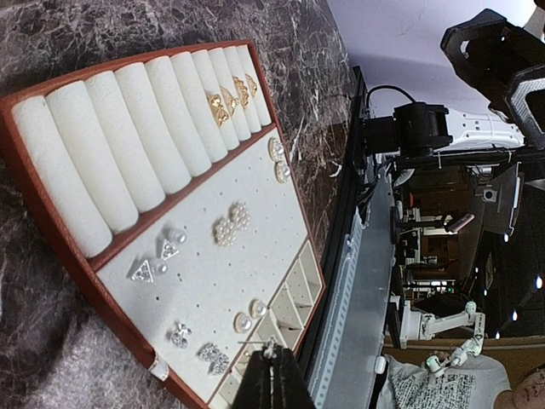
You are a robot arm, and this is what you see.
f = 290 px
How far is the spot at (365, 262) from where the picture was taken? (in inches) ~19.0 inches.
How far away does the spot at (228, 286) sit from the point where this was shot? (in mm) ~142 millimeters.
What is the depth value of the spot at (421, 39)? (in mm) ~480 millimeters.
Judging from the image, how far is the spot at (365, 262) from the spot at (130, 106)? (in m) ~0.465 meters.
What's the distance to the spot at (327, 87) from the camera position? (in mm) ~368 millimeters.
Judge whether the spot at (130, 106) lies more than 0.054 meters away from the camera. Yes.
